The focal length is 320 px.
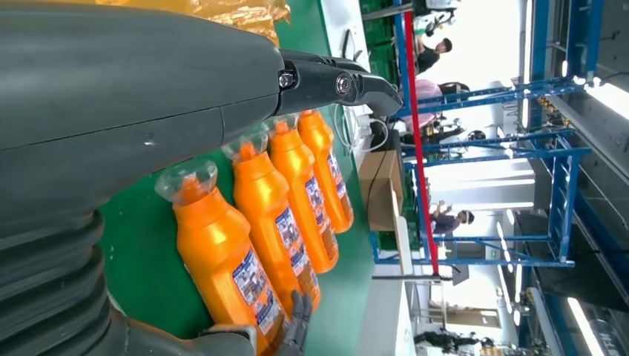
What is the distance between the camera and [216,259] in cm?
32.8

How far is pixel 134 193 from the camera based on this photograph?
0.991ft

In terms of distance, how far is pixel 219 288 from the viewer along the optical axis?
339mm

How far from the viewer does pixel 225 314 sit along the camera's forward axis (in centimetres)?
34.9
